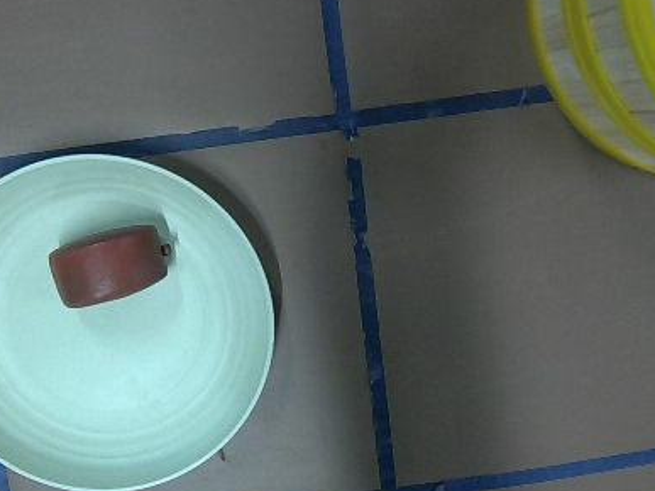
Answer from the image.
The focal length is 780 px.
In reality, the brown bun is 1.4 inches wide.
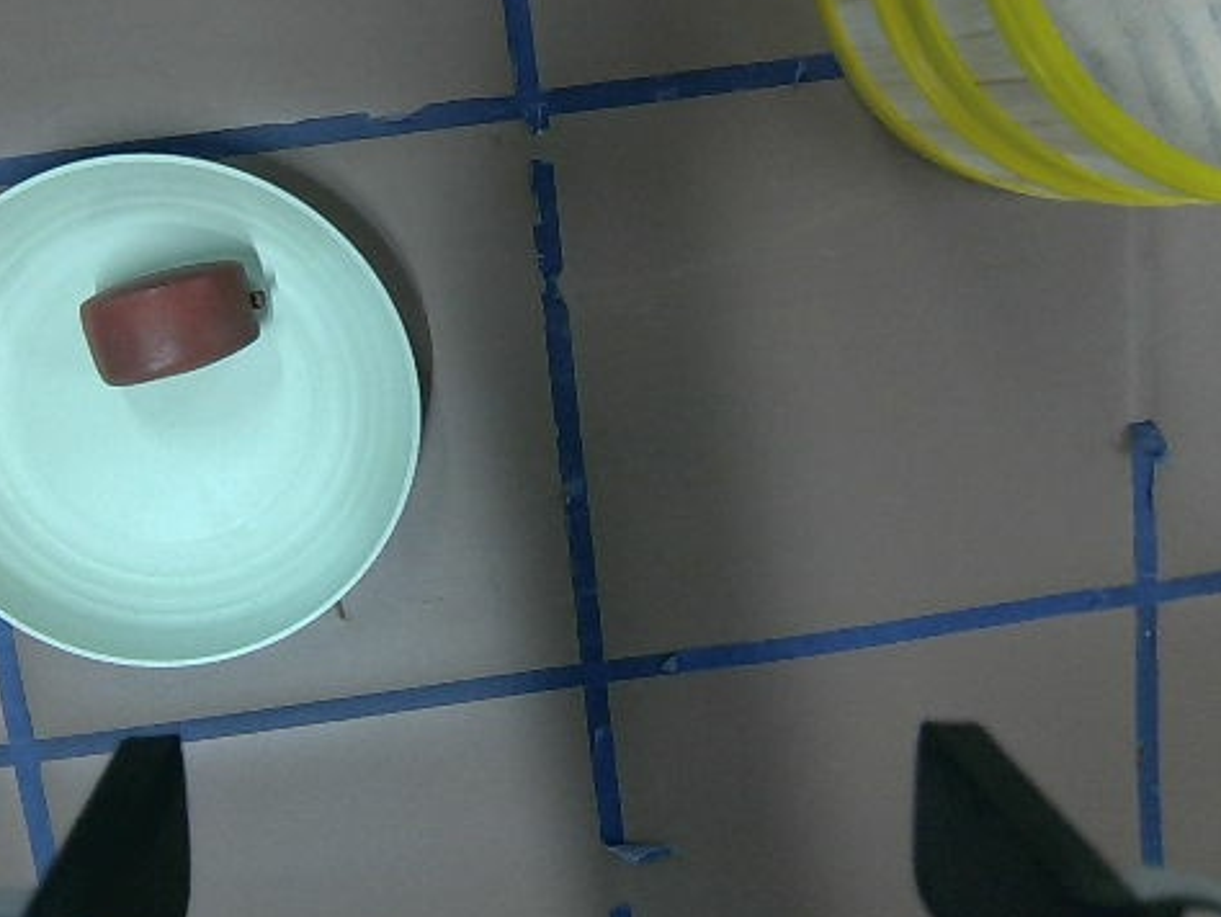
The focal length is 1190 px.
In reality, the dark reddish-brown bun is 1.5 inches wide.
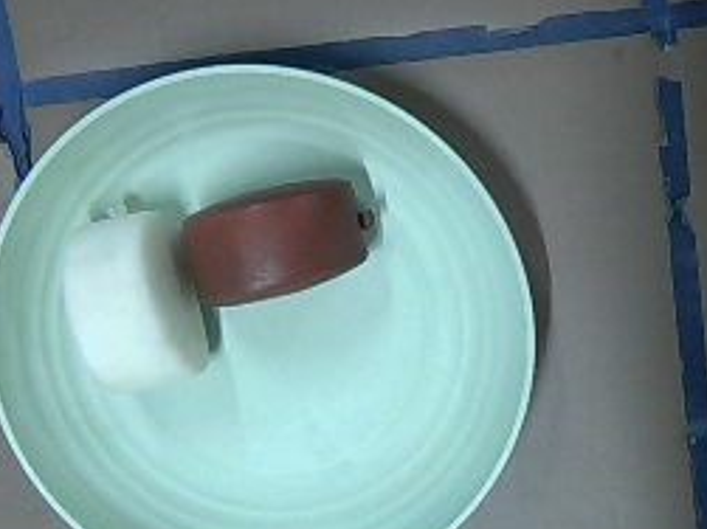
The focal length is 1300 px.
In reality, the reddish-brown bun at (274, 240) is 1.4 inches wide.
